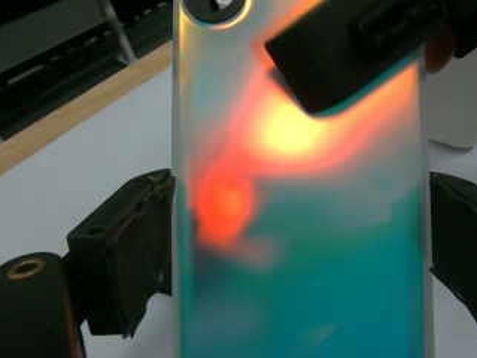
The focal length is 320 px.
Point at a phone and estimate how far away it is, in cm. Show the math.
Pixel: (301, 224)
Endpoints: (178, 178), (427, 178)
Span in the image = 427 − 178 = 249 px
Physical span ≈ 6.9 cm
Depth = focal length × physical span / span in the image = 320 × 6.9 / 249 = 8.9 cm
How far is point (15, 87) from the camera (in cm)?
174.5
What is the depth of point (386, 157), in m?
0.088
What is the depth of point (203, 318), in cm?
8.9
